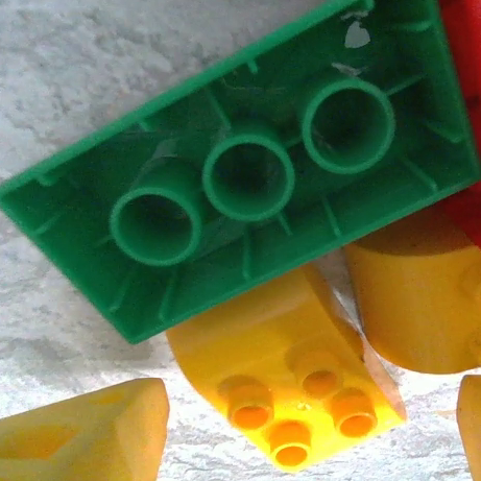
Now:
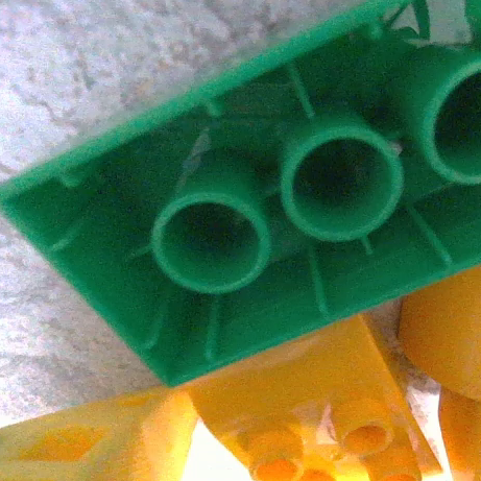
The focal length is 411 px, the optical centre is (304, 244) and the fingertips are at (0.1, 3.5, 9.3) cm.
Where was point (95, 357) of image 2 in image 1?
[80, 338]
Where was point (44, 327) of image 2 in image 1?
[36, 312]
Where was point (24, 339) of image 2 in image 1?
[20, 324]
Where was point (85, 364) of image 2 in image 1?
[72, 345]
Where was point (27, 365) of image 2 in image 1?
[23, 347]
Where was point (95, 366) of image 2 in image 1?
[81, 347]
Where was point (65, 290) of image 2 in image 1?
[53, 279]
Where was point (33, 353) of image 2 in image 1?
[28, 336]
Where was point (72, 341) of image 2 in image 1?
[60, 324]
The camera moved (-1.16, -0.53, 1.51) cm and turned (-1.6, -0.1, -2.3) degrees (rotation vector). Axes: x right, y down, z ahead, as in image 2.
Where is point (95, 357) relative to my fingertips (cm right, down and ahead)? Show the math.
In image 1: (80, 338)
Lens distortion: small
Without the rotation = (80, 338) rotated by (1.6, 0.1, 2.3) degrees = (79, 317)
Disparity in y = 317 - 357 = -40 px
Pixels from centre = 317 - 244 = 73 px
Depth = (focal length × move down - pixels from centre × move ahead) / disparity = (411 × (-0.53) - 73 × 1.51) / (-40) = (-217.83 - 110.23) / (-40) = -328.06 / (-40) = 8.2 cm
Right of the camera = (x - centre x) × depth / focal length = (95 - 304) × 8.2 / 411 = -4.2 cm
Down from the camera = (y - centre y) × depth / focal length = (357 - 244) × 8.2 / 411 = 2.3 cm
Offset = (right, down, depth) - fingertips = (-4.2, 2.3, 8.2) - (0.1, 3.5, 9.3) = (-4.3, -1.2, -1.1) cm
Between the fingers? maybe
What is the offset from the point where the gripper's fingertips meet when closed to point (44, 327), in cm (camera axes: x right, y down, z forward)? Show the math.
In image 1: (36, 312)
Lens distortion: small
Without the rotation = (36, 312) rotated by (1.6, 0.1, 2.3) degrees = (36, 289)
Disparity in y = 289 - 327 = -38 px
Pixels from centre = 289 - 244 = 45 px
Depth = (focal length × move down - pixels from centre × move ahead) / disparity = (411 × (-0.53) - 45 × 1.51) / (-38) = (-217.83 - 67.95) / (-38) = -285.78 / (-38) = 7.5 cm
Right of the camera = (x - centre x) × depth / focal length = (44 - 304) × 7.5 / 411 = -4.7 cm
Down from the camera = (y - centre y) × depth / focal length = (327 - 244) × 7.5 / 411 = 1.5 cm
Offset = (right, down, depth) - fingertips = (-4.7, 1.5, 7.5) - (0.1, 3.5, 9.3) = (-4.8, -2.0, -1.8) cm
Between the fingers? no
